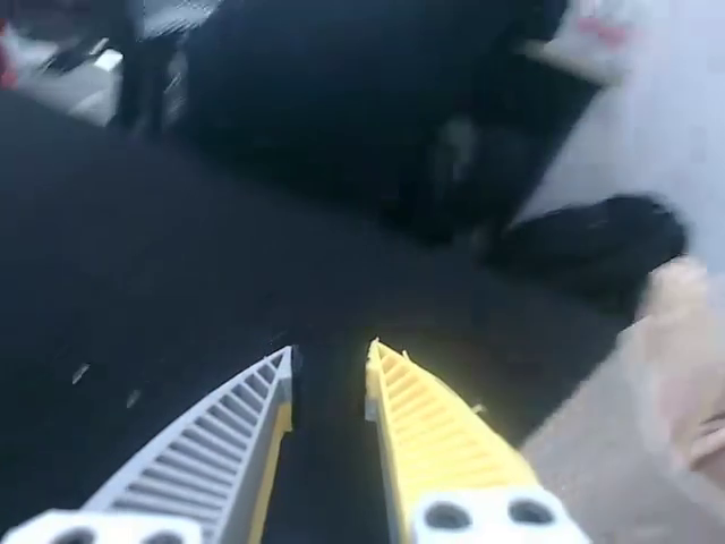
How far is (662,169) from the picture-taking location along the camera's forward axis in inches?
39.99

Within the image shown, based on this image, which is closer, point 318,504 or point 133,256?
point 318,504

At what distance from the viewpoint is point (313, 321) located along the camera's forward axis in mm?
379

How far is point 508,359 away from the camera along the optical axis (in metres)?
0.413

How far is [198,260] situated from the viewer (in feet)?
1.288

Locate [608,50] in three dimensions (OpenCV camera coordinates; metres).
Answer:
(0.492, -0.408, 0.982)

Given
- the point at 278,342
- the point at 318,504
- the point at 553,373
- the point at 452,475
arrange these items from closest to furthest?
the point at 452,475 < the point at 318,504 < the point at 278,342 < the point at 553,373

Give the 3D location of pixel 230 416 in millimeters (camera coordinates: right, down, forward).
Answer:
(-22, 28, 97)

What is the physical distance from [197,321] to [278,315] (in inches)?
2.23

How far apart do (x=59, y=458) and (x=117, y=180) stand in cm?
24.8

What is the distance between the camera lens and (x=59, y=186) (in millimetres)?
409

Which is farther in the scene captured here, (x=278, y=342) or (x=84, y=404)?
(x=278, y=342)

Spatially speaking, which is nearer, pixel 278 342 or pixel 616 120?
pixel 278 342

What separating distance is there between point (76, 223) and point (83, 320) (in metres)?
0.096

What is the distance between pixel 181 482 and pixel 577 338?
44.5cm

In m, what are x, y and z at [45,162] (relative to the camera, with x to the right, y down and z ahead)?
(-0.248, -0.084, 0.423)

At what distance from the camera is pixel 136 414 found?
0.939ft

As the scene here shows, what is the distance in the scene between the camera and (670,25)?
935 mm

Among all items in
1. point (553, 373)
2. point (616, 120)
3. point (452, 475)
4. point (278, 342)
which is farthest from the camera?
point (616, 120)

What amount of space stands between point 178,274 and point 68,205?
107 mm

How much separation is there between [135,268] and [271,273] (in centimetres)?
9.8

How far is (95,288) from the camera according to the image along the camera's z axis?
346 millimetres

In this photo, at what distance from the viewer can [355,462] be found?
304mm
